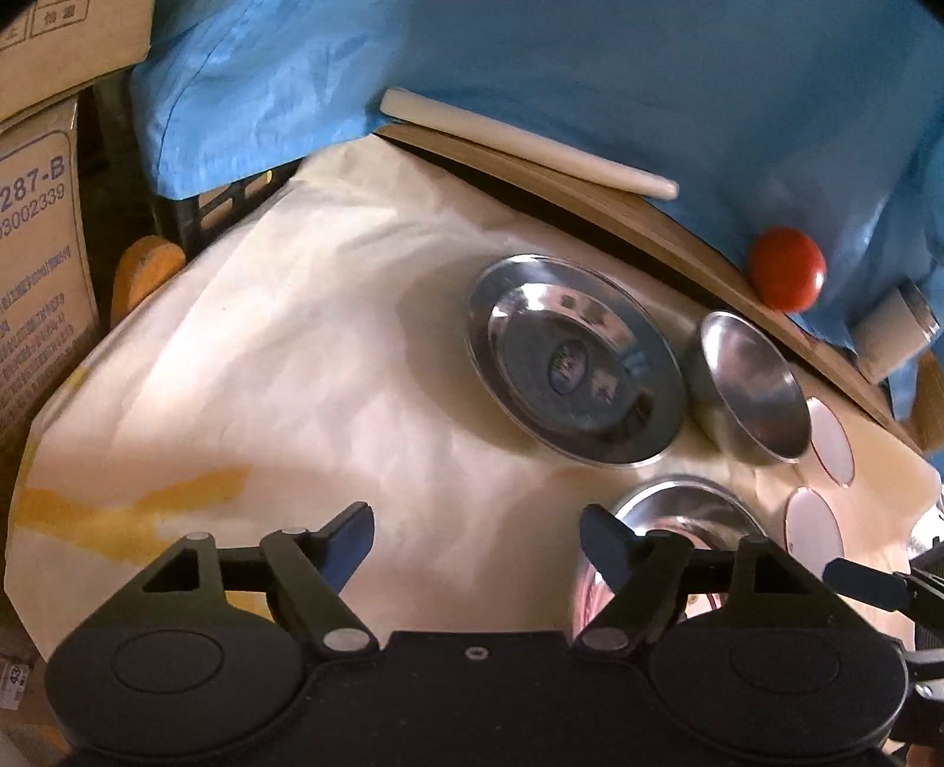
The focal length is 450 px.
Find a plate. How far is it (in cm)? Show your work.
Position in the image: (575, 360)
Endpoints: (481, 275), (668, 446)
Size in pixels = sqrt((668 - 481)^2 + (446 - 275)^2) = 253 px
Real size: about 15.7 cm
Depth = focal length * real size / size in pixels = 450 * 15.7 / 253 = 27.9 cm
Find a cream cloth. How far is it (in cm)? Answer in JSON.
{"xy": [300, 376], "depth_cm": 21.3}
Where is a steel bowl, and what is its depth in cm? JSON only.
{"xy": [745, 395], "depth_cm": 29.8}
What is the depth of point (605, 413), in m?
0.276
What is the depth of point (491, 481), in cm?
22.3
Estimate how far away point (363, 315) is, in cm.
24.9
